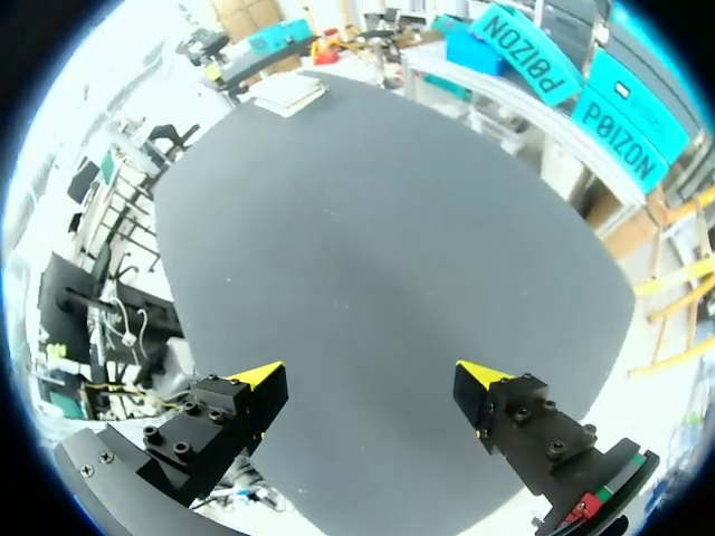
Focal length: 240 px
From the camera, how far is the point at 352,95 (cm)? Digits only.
47.4
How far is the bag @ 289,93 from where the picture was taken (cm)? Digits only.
44.2
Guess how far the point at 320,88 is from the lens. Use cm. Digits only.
47.8
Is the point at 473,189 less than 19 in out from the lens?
Yes.
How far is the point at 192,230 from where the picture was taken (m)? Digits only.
0.402
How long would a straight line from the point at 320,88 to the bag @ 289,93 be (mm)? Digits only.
88
